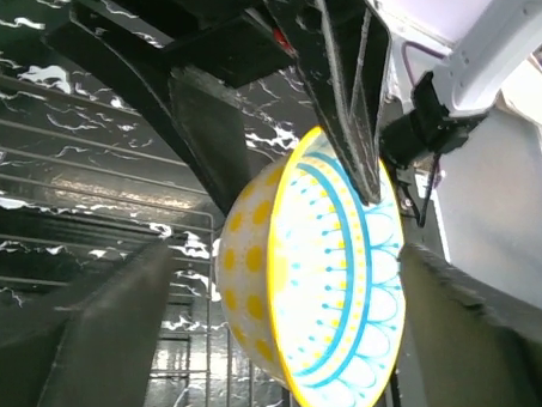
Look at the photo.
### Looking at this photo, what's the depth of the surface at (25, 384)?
Around 6.7cm.

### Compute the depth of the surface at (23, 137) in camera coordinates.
It's roughly 39.5cm from the lens.

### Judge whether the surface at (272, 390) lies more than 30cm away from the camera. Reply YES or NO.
YES

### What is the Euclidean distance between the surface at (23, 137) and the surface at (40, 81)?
About 5.9cm.

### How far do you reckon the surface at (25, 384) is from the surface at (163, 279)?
Straight line: 7.3cm.

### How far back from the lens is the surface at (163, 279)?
14.0cm from the camera.

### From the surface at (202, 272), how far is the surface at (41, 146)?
Best guess: 17.6cm.

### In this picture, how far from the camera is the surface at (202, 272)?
Depth: 43.5cm.

